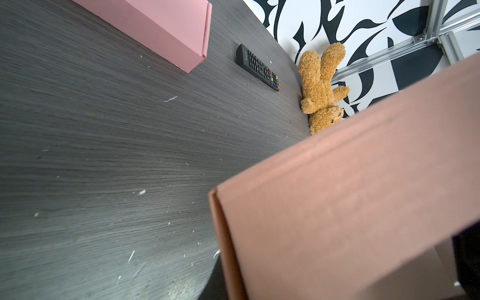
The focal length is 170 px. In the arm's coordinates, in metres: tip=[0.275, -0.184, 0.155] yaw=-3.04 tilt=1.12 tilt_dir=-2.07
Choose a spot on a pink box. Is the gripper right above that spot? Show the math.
Pink box: pixel (169, 25)
Where the gripper would land: (143, 227)
Error right in the image ≈ -0.032 m, ignoring height (the point only appears right of the landing spot because of the viewpoint)
Error up in the image ≈ 0.210 m
Image right, in the arm's axes = (cos(yaw), sin(yaw)) = (cos(-3.04), sin(-3.04)) = (-0.995, -0.101)
Image up, in the arm's axes = (-sin(yaw), cos(yaw)) = (0.101, -0.995)
Move = error right × image right + error up × image up = -0.032 × (-0.995, -0.101) + 0.210 × (0.101, -0.995) = (0.053, -0.206) m
Goal = tip + move = (0.275, -0.184) + (0.053, -0.206) = (0.328, -0.390) m
Length of the move = √(0.053² + (-0.206)²) = 0.213 m
Lined up (within 0.02 m)? 0.213 ≥ 0.02, so no
